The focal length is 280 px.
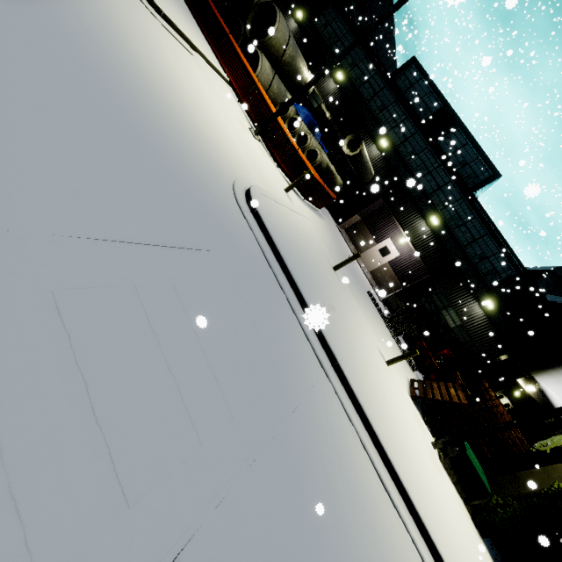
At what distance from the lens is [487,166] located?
62.3 ft

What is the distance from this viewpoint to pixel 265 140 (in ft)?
41.7

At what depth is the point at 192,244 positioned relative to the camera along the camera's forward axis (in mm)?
4535

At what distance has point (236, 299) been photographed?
4789mm

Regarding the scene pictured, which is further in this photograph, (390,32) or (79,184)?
(390,32)

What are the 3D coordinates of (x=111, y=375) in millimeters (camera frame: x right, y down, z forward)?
(-1514, 841, 2504)

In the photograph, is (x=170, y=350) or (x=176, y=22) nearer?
(x=170, y=350)

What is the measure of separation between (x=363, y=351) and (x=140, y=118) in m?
8.07

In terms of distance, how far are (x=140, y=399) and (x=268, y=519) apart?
6.54ft

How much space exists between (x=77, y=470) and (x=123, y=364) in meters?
0.85

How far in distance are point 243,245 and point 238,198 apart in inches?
64.1

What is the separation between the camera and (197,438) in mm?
2881

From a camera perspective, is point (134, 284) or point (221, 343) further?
point (221, 343)

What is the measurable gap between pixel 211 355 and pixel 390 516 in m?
4.97

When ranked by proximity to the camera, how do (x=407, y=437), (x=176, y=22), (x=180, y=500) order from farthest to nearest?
(x=176, y=22) → (x=407, y=437) → (x=180, y=500)

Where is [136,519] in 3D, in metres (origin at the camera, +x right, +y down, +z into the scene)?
(-1.09, 1.80, 2.13)

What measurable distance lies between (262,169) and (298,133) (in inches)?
253

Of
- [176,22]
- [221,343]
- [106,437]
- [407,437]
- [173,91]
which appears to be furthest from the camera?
[176,22]

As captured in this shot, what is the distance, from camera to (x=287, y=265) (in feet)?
22.7

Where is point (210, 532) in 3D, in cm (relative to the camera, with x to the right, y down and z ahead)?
(-64, 227, 253)

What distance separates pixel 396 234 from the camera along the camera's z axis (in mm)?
20547

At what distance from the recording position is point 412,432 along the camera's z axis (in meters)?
8.62

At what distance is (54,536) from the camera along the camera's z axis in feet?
5.76
